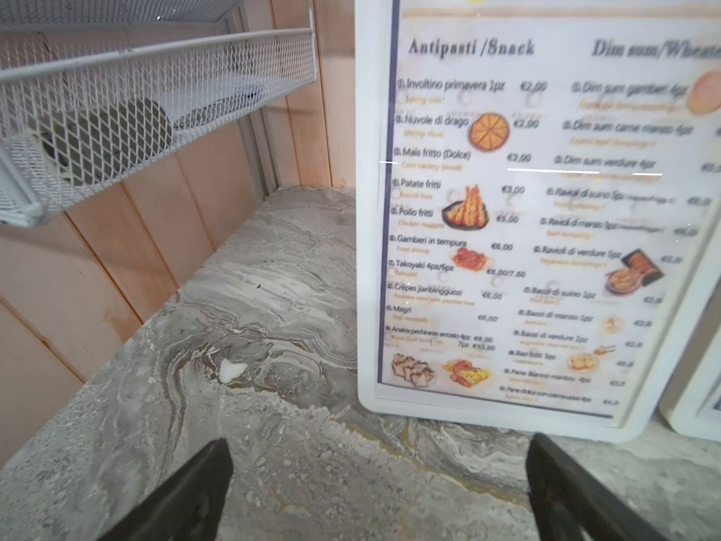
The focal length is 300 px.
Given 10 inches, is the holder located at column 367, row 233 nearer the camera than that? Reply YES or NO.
YES
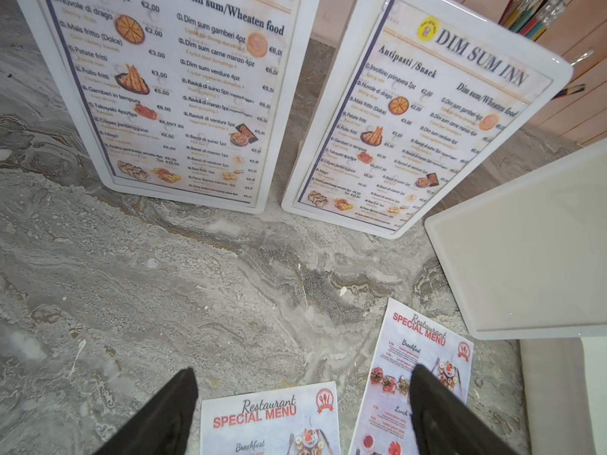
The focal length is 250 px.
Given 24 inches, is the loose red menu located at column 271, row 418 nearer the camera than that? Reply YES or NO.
YES
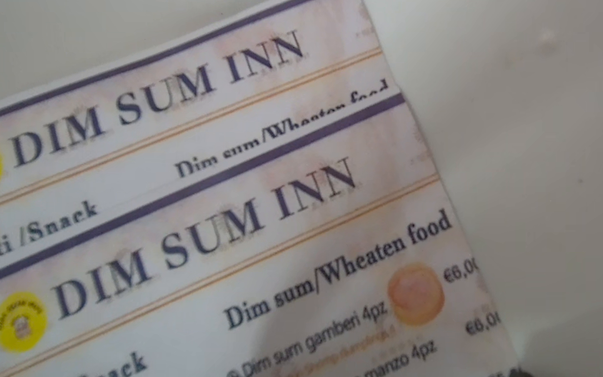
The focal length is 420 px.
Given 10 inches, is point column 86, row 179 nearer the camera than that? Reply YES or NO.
YES
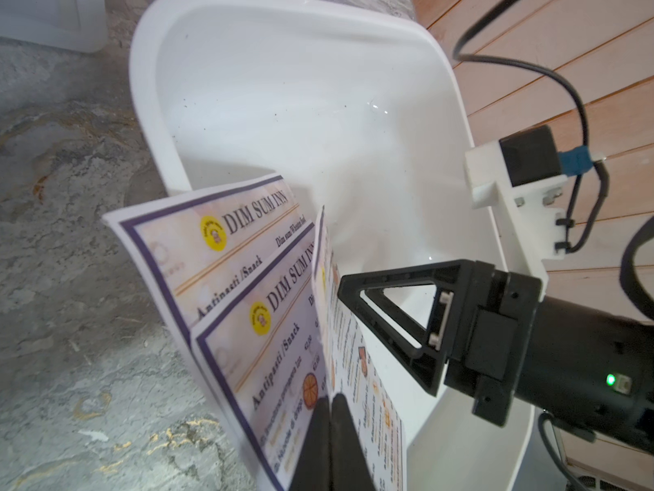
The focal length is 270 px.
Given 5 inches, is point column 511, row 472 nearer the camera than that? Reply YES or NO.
NO
